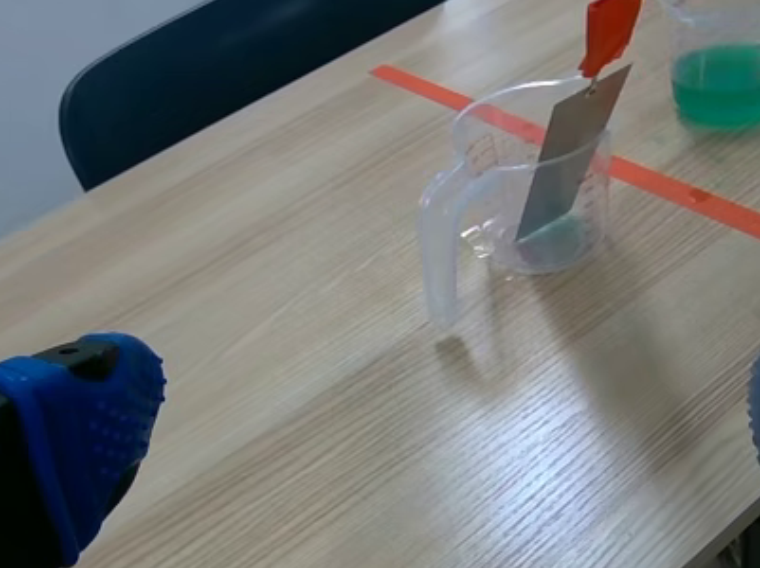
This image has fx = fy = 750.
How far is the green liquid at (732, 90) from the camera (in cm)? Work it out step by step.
Real size ≈ 5.5 cm
Endpoints: (732, 44), (732, 127)
Apparent size = 127 - 44 = 83 px
Distance = focal length · real size / apparent size = 750 · 5.5 / 83 = 49.7 cm
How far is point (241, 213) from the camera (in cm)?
58.7
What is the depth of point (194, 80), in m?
0.74
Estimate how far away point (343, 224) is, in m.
0.54
